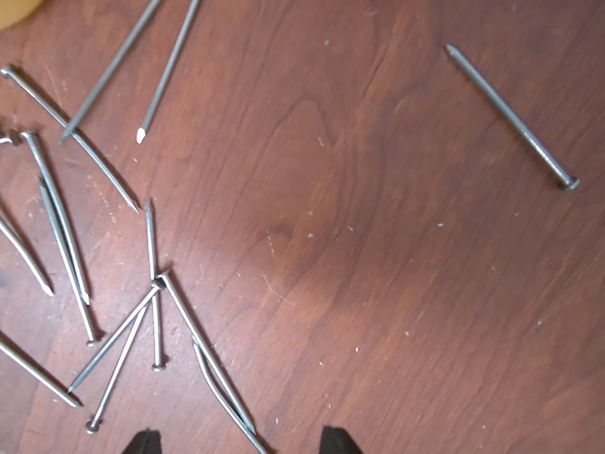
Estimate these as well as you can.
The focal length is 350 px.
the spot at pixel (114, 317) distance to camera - 15 cm
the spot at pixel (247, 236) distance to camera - 15 cm
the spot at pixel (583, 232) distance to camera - 17 cm
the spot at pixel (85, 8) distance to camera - 13 cm
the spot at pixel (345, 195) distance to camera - 16 cm
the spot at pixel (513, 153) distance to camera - 16 cm
